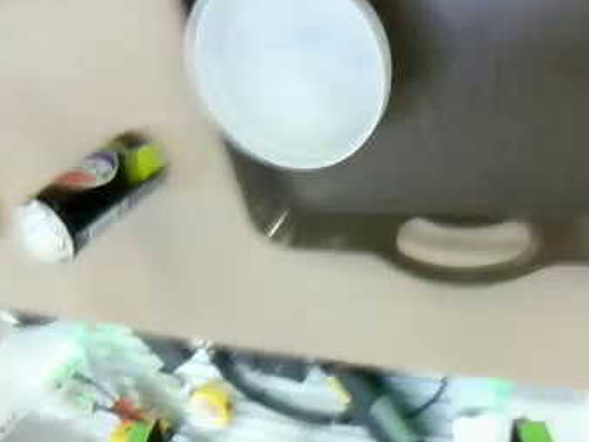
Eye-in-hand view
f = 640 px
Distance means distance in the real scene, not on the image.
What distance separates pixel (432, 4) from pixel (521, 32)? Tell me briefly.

Around 2.0 inches, point to point.

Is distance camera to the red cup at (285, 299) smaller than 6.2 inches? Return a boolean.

I don't see the red cup anywhere in the frame.

